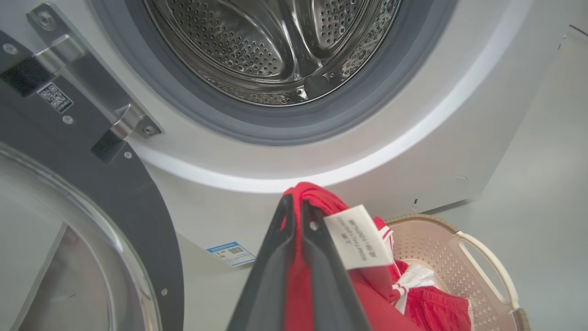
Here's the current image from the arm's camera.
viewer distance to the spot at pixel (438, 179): 15.5 inches
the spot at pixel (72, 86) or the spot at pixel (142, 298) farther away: The spot at pixel (72, 86)
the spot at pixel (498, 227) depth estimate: 17.1 inches
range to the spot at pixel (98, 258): 6.4 inches
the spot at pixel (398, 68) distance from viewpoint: 9.9 inches
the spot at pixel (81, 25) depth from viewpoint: 6.9 inches
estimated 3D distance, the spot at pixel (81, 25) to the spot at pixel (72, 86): 2.1 inches
